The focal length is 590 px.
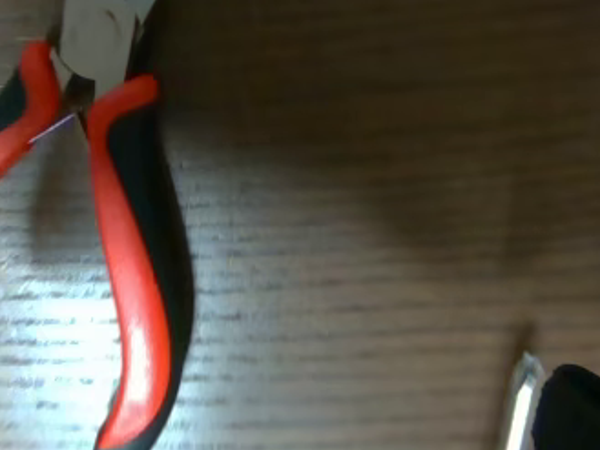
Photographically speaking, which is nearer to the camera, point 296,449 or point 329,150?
point 329,150

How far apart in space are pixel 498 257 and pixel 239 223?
0.166 ft

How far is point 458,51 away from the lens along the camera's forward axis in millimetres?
108

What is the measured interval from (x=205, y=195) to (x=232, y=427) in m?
0.054

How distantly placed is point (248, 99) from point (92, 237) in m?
0.042

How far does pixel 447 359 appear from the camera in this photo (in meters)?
0.129

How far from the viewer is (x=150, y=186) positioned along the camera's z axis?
0.106 m

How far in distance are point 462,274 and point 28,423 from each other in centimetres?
10.0

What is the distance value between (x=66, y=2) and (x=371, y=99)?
0.056 metres

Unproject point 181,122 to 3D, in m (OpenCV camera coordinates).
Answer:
(-0.022, -0.019, 0.109)

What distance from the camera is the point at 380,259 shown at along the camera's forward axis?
12.1 cm

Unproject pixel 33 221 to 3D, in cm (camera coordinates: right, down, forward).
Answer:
(-5.4, -0.1, 11.3)

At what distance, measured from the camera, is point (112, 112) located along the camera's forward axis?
97mm

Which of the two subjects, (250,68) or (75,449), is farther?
(75,449)

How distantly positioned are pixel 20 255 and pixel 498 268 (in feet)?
0.314

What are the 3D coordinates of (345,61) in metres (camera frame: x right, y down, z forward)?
(0.008, -0.029, 0.107)

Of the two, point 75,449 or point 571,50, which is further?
point 75,449

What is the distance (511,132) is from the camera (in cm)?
11.4

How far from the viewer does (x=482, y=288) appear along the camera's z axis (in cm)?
12.4

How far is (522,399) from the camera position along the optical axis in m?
0.133

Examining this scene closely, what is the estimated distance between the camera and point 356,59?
10.7 centimetres
